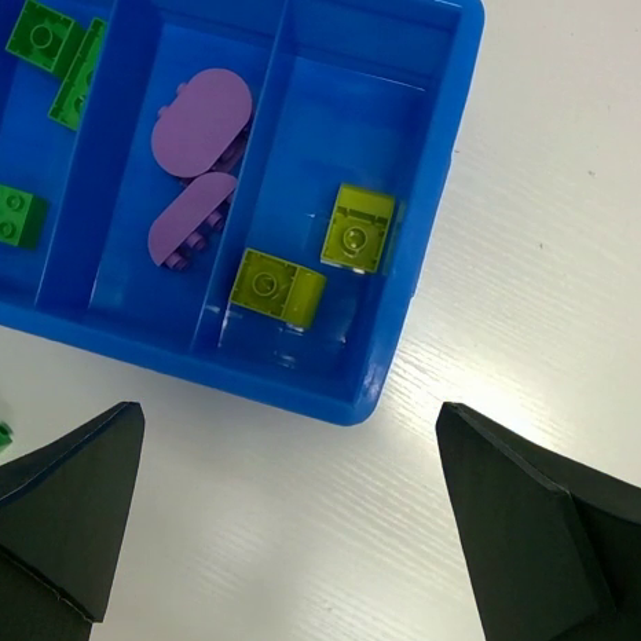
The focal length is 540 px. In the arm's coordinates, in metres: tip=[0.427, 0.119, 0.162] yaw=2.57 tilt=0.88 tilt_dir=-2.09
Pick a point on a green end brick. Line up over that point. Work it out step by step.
Green end brick: at (46, 37)
Where the gripper would land: (303, 390)
Error right in the image ≈ -0.149 m
Error up in the image ≈ 0.199 m
Image right, in the arm's axes = (cos(yaw), sin(yaw)) = (cos(2.57), sin(2.57)) = (-0.841, 0.541)
Image up, in the arm's axes = (-sin(yaw), cos(yaw)) = (-0.541, -0.841)
Move = error right × image right + error up × image up = -0.149 × (-0.841, 0.541) + 0.199 × (-0.541, -0.841) = (0.018, -0.248) m
New position = tip + move = (0.427, 0.119) + (0.018, -0.248) = (0.445, -0.129) m
Distance to move = √(0.018² + (-0.248)²) = 0.249 m
Lined up already (within 0.02 m)? 0.249 ≥ 0.02, so no
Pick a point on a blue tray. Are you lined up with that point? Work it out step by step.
Blue tray: at (358, 81)
Where the gripper would land: (303, 390)
Error right in the image ≈ 0.030 m
Error up in the image ≈ 0.175 m
Image right, in the arm's axes = (cos(yaw), sin(yaw)) = (cos(2.57), sin(2.57)) = (-0.841, 0.541)
Image up, in the arm's axes = (-sin(yaw), cos(yaw)) = (-0.541, -0.841)
Move = error right × image right + error up × image up = 0.030 × (-0.841, 0.541) + 0.175 × (-0.541, -0.841) = (-0.120, -0.131) m
New position = tip + move = (0.427, 0.119) + (-0.120, -0.131) = (0.307, -0.012) m
Distance to move = √((-0.120)² + (-0.131)²) = 0.178 m
Lined up (within 0.02 m)? 0.178 ≥ 0.02, so no
